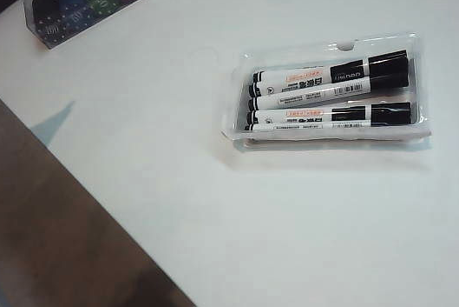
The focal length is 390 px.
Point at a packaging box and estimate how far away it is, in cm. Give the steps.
Position in the image: (243, 124)
Opposite edges: (228, 106), (422, 85)
Apparent span = sqrt((422 - 228)^2 + (106 - 85)^2) = 195 px
Actual span: about 17.4 cm
Distance from the camera = focal length * actual span / apparent span = 390 * 17.4 / 195 = 34.8 cm
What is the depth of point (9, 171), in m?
0.467
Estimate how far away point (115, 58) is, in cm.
49.9
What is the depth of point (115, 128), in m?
0.443
